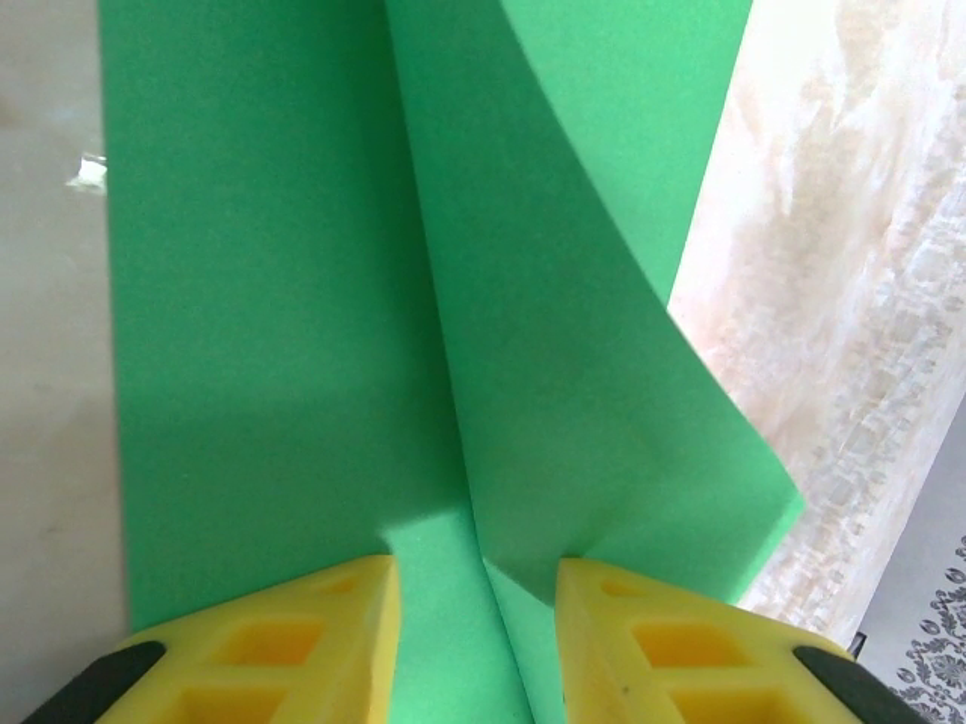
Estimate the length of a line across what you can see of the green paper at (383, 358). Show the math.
Physical span ~ 6.9 cm
Edge pixels: (116, 368), (689, 348)
Span in pixels = sqrt((689 - 116)**2 + (368 - 348)**2) = 573 px
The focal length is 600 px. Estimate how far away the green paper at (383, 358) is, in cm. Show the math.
Distance from the camera = focal length * physical span / span in pixels = 600 * 6.9 / 573 = 7.2 cm
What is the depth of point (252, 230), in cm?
6.1
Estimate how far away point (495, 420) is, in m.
0.09
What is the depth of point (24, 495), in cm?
5.6
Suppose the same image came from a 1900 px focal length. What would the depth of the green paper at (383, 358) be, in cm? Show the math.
Distance from the camera = focal length * physical span / span in pixels = 1900 * 6.9 / 573 = 22.9 cm
